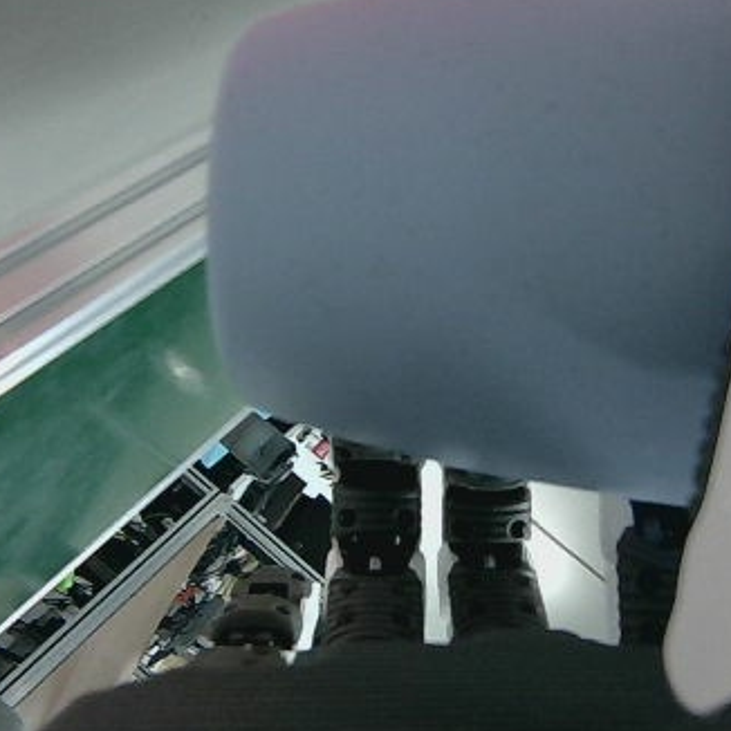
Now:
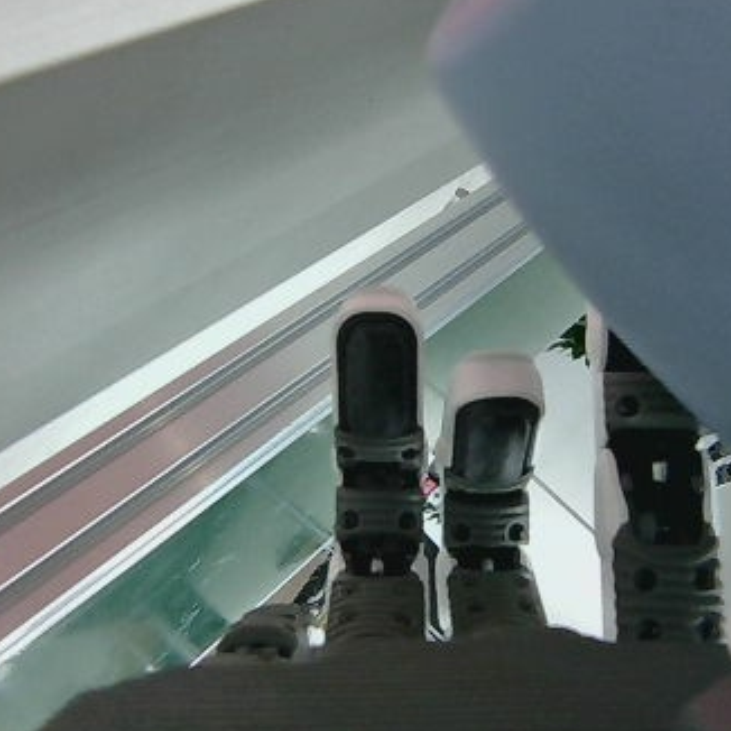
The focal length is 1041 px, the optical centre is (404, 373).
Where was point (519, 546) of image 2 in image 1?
on the gripper
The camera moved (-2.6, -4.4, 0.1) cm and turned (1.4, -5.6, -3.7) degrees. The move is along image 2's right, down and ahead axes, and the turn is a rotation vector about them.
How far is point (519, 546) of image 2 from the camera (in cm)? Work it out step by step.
Match in image 1: it moves with the camera, so can't triangulate
Depth by eye ≈ 21.6 cm
